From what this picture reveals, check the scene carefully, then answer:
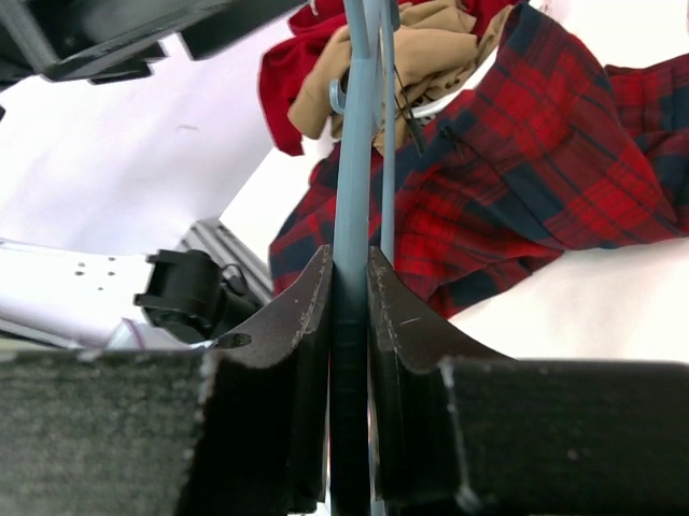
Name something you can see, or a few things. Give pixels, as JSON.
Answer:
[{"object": "hanger", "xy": [353, 161]}]

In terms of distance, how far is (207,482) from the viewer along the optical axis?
0.124ft

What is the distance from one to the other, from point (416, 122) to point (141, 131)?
1.527ft

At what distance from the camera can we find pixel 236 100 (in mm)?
733

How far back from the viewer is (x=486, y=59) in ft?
1.40

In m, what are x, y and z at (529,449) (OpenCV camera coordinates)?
(0.016, 0.017, 0.036)

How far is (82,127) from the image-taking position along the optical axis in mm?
619

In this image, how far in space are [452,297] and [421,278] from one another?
0.07 m

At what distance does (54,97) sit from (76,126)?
0.142ft

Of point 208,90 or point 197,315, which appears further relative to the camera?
point 208,90

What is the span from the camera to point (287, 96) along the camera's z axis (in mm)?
525

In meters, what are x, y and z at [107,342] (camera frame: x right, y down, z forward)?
(-0.238, 0.095, 0.423)

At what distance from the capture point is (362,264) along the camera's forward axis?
14.0 cm

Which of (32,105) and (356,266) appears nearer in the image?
(356,266)

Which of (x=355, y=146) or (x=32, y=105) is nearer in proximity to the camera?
(x=355, y=146)

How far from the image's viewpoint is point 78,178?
63.5cm

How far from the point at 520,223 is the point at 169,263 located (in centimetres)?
32.3

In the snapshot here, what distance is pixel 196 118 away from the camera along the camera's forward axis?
70.5cm
